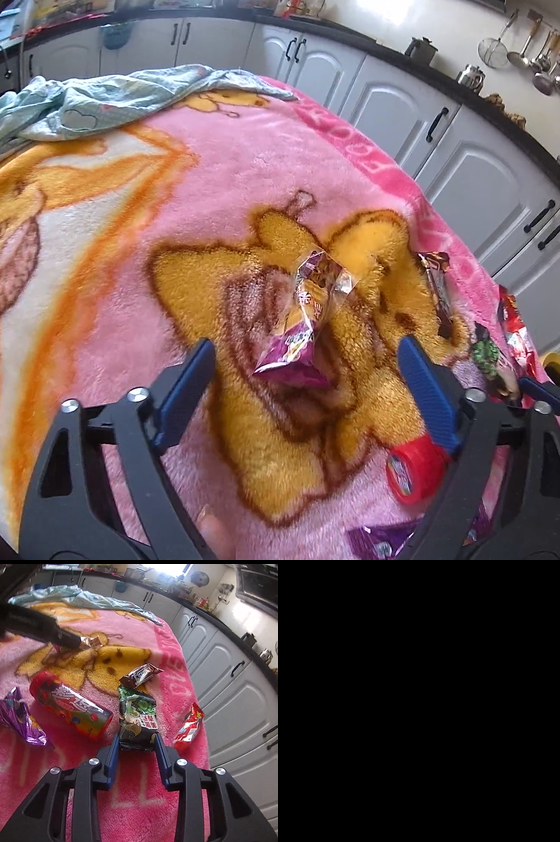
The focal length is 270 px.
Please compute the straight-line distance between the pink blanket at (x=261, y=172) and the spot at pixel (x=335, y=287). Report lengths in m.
~0.125 m

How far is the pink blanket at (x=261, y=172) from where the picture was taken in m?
~0.218 m

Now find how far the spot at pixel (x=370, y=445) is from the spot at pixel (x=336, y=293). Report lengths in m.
~0.090 m

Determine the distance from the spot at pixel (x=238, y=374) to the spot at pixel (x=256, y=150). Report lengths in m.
~0.208 m

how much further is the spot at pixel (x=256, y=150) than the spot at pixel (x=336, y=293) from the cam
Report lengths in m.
~0.082 m

